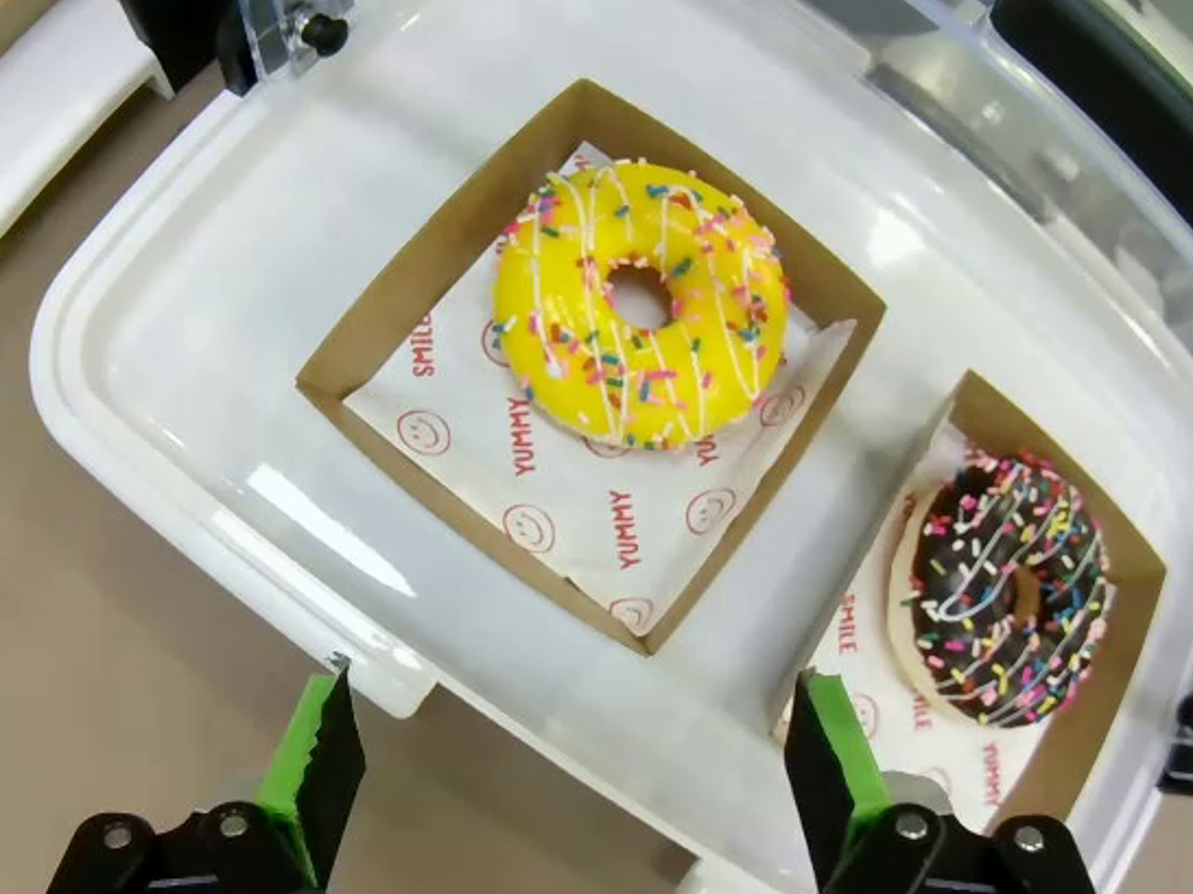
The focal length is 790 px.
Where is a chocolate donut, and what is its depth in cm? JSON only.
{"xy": [1001, 597], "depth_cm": 21.9}
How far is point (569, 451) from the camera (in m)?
0.250
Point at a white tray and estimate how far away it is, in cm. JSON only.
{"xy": [186, 313], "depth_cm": 23.9}
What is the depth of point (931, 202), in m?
0.279
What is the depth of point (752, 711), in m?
0.238
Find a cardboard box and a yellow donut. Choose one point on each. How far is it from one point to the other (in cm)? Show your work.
Cardboard box: pixel (584, 112), depth ≈ 25.0 cm
Yellow donut: pixel (632, 385), depth ≈ 22.5 cm
Difference in the image plane ≈ 9.7 cm
Depth difference = 25.0 − 22.5 = 2.5 cm
Total distance = √(difference in the image plane² + depth difference²) = √(9.7² + 2.5²) = 10.0 cm
